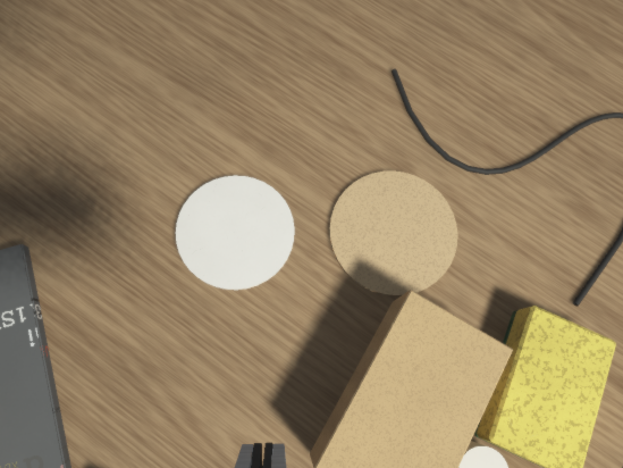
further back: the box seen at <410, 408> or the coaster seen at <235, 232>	the coaster
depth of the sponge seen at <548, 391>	31.6 cm
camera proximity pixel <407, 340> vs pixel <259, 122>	pixel <407, 340>
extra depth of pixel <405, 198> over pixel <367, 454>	9.7 cm
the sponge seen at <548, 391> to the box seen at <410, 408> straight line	9.9 cm
